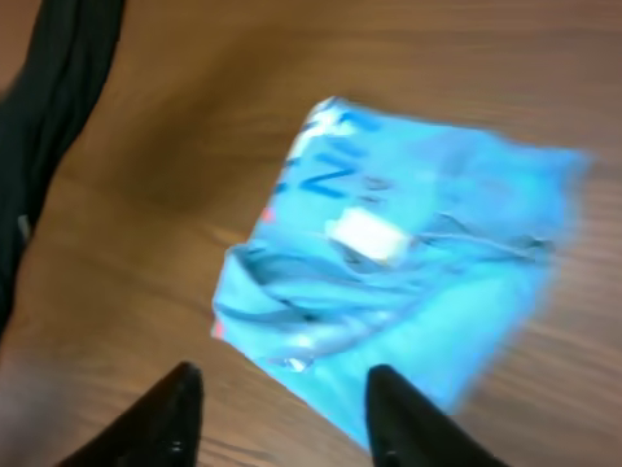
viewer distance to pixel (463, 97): 34.3 centimetres
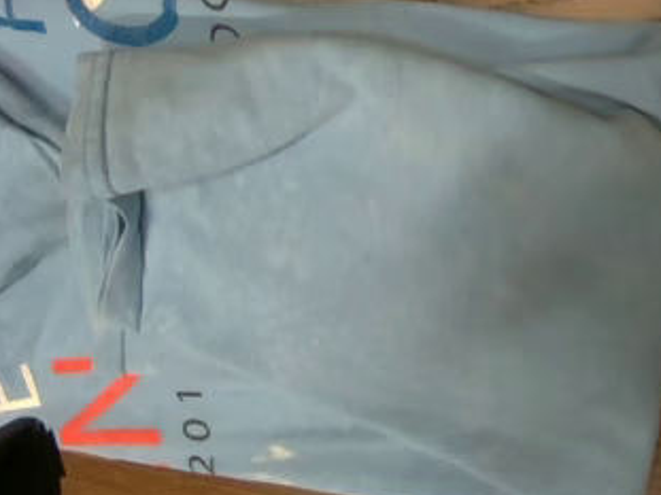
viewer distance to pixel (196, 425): 32.2 centimetres
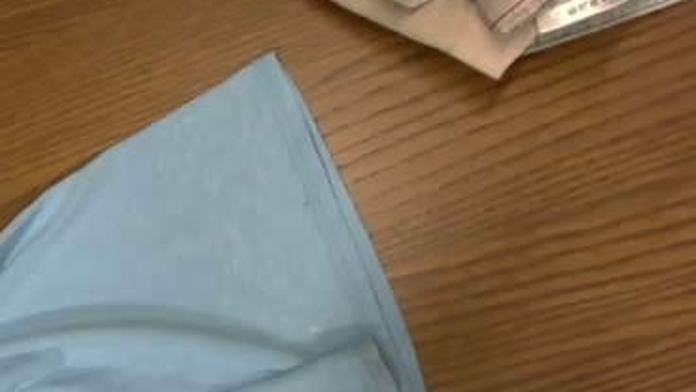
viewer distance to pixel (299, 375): 33.2 centimetres
